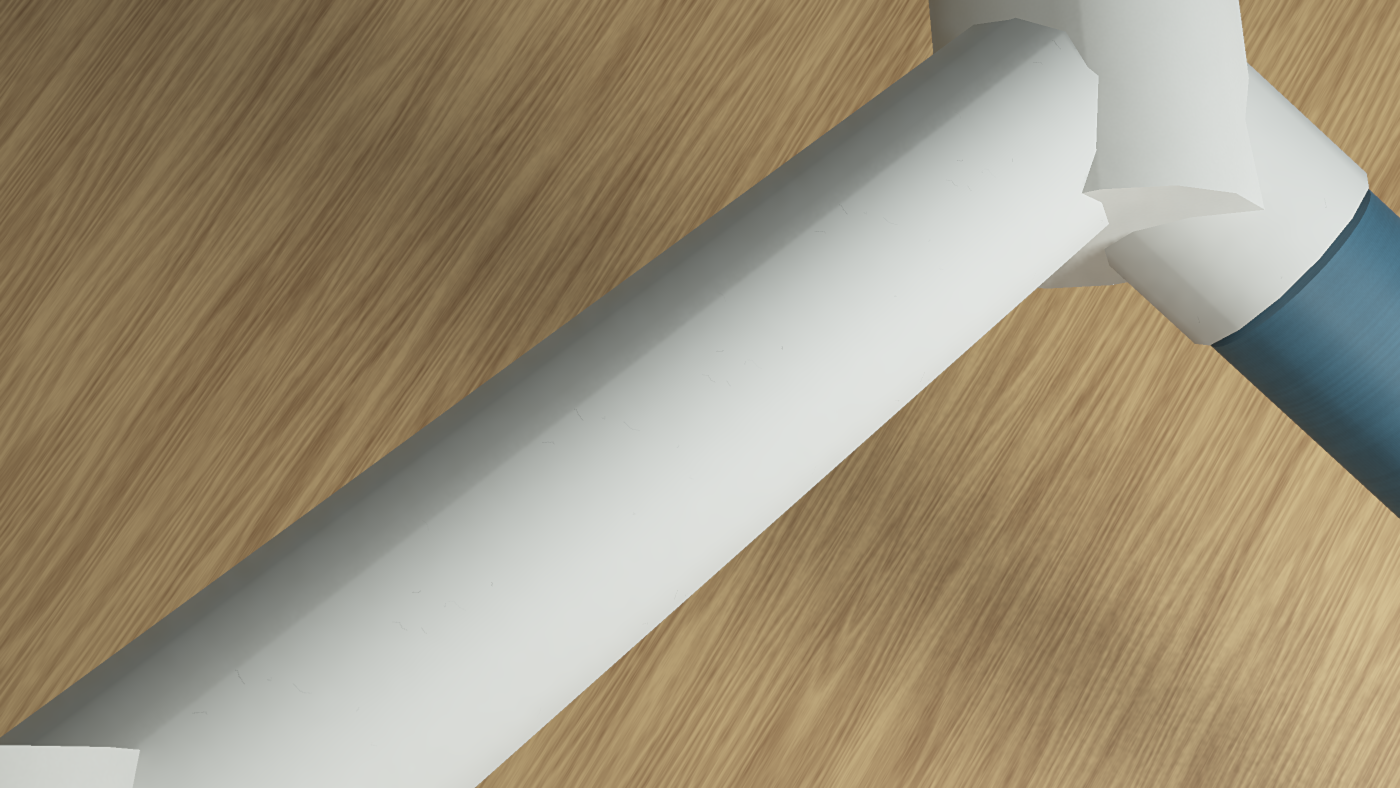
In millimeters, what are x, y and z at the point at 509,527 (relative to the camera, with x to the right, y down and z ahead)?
(-36, 25, 351)

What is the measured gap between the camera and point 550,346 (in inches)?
15.33

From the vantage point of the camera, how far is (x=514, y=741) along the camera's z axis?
1.174 ft

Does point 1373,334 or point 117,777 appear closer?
point 117,777

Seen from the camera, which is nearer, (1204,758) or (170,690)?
(170,690)

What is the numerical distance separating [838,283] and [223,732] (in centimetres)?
16.2

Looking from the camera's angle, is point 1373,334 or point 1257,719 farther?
point 1257,719

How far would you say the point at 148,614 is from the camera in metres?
0.748

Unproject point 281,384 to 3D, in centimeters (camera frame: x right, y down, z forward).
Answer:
(-17.4, -0.4, 77.1)

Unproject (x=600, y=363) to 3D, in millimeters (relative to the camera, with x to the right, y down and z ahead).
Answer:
(-20, -6, 378)

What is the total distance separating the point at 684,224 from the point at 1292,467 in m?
0.270

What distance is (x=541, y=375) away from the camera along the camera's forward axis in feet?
1.237

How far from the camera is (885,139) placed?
1.415ft

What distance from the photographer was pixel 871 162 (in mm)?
425

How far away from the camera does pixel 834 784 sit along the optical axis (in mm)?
730

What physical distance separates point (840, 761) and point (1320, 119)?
0.343 m

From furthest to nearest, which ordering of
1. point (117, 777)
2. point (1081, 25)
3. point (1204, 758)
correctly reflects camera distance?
point (1204, 758)
point (1081, 25)
point (117, 777)

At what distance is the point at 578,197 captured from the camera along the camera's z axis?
2.594 feet

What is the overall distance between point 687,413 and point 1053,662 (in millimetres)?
406

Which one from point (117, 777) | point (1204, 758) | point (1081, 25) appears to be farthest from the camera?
point (1204, 758)

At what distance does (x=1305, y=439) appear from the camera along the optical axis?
76.2cm

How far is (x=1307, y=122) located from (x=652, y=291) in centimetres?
20.0

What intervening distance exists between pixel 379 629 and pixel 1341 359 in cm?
27.0
